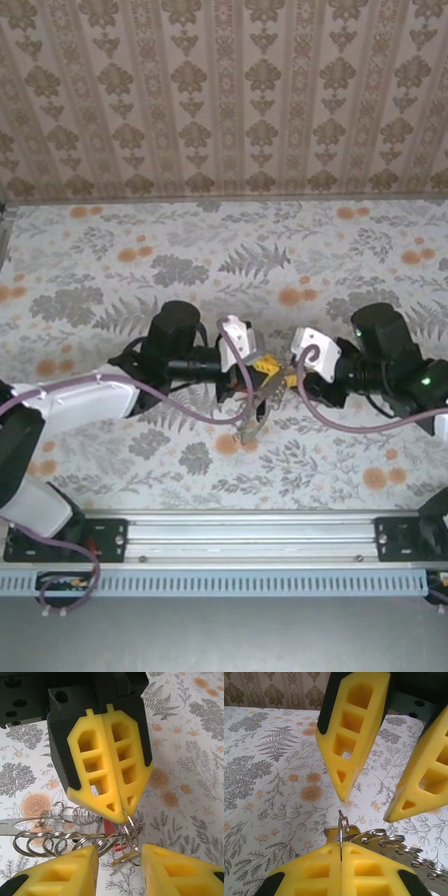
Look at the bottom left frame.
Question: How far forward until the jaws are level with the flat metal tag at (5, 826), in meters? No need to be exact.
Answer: 0.12

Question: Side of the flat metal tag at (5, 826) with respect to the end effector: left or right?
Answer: left

